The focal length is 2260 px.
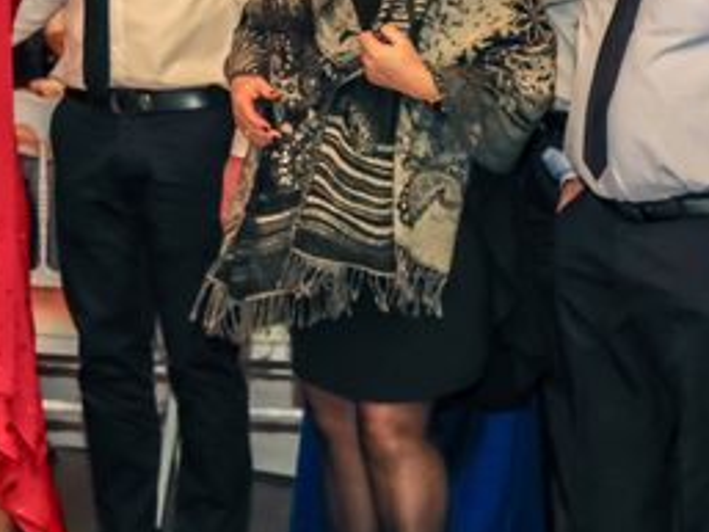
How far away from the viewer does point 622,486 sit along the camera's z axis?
367 cm

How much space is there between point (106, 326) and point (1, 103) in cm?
47

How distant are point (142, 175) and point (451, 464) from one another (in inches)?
31.0

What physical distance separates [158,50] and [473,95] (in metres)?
0.77

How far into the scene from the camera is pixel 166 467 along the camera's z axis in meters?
4.74

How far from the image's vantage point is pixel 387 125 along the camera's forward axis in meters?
3.68

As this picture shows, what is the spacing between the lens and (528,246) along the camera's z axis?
4046 millimetres

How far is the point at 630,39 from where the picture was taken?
11.3ft

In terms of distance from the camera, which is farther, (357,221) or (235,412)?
(235,412)

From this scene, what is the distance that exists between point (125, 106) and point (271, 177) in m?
0.51

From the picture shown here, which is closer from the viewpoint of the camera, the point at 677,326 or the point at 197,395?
the point at 677,326

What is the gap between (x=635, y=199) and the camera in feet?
11.4

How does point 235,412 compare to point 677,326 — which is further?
point 235,412

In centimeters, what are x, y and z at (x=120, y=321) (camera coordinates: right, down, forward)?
(-44, 10, 428)

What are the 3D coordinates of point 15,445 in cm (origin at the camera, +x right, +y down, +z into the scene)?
(-61, 32, 418)

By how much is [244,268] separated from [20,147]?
124 centimetres

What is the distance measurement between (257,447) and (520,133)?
1.88 meters

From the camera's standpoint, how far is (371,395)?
12.3 feet

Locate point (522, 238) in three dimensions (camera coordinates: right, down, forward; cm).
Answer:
(30, -5, 400)

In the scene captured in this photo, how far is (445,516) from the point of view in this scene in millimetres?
3830

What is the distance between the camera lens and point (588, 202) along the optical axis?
11.8 feet
